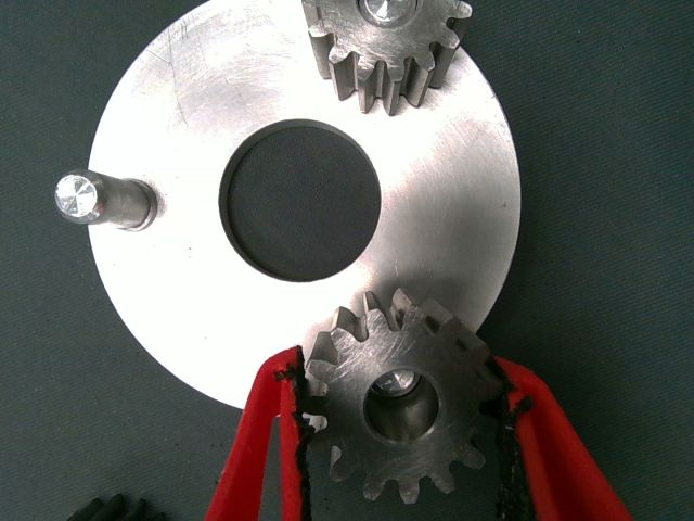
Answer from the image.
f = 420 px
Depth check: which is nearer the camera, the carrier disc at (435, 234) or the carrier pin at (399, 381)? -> The carrier pin is closer.
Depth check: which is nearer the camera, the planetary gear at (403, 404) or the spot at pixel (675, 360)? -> The planetary gear at (403, 404) is closer.
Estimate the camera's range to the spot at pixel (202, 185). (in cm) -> Around 13 cm.
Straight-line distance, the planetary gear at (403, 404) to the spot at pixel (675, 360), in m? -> Just about 0.10 m.
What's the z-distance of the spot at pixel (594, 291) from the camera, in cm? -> The depth is 14 cm.
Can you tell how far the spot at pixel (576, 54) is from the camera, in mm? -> Roughly 133 mm.
